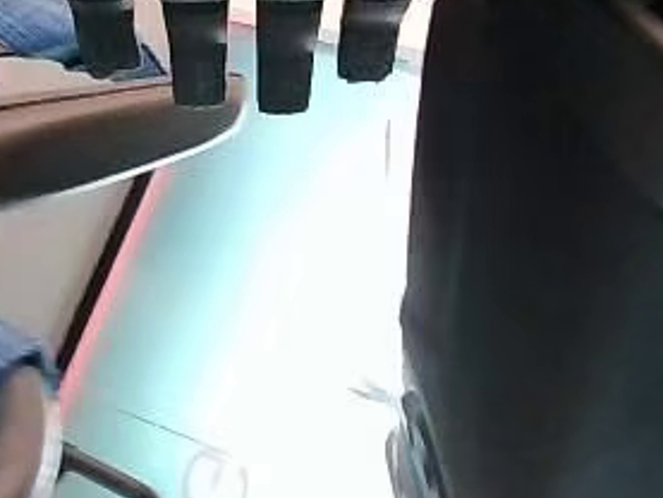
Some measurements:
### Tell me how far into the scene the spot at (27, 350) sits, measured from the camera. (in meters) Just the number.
0.229

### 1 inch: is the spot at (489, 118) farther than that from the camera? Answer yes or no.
Yes.

